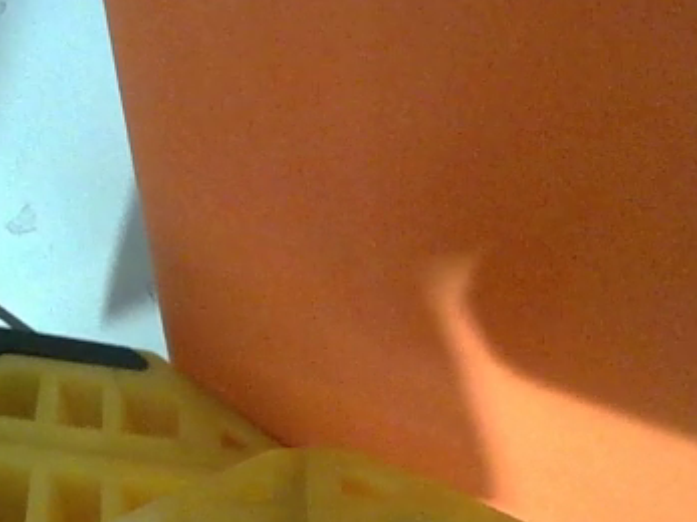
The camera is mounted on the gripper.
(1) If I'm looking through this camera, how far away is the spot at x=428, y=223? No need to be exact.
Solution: About 7 cm
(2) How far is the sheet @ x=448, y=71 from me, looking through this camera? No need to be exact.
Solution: About 7 cm
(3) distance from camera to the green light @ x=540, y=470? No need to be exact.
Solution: Not in this picture
